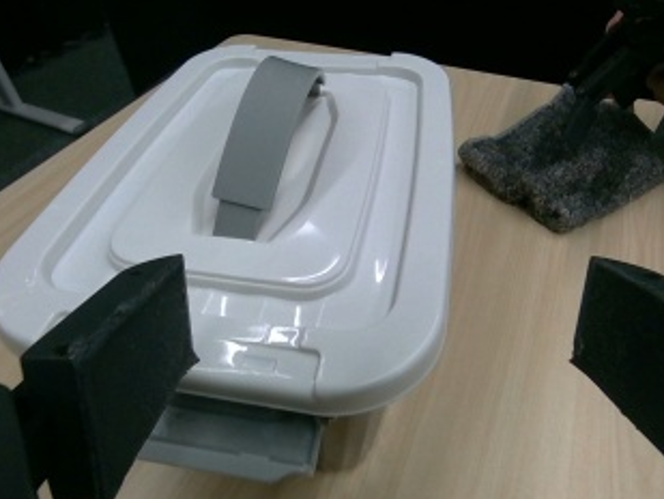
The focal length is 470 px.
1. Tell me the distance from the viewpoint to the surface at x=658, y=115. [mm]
About 489 mm
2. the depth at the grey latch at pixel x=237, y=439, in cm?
About 15.2 cm
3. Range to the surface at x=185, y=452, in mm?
About 148 mm
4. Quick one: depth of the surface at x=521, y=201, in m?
About 0.388 m
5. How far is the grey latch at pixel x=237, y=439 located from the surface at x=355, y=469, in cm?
About 12.0 cm
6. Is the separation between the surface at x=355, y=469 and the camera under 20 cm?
No
